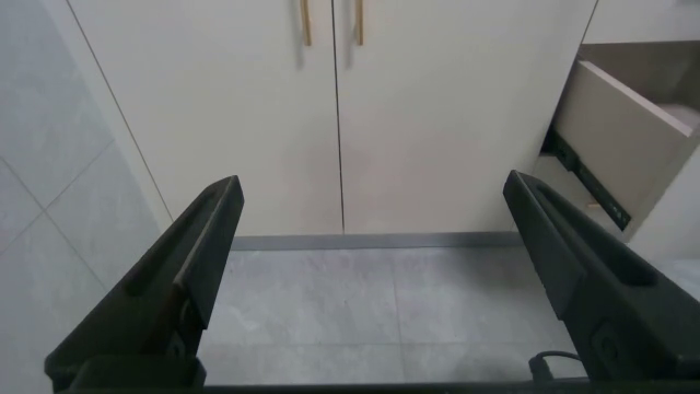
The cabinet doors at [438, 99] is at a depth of 0.661m.
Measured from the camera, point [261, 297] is 0.908m away.
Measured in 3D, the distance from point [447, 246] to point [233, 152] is 0.639m.
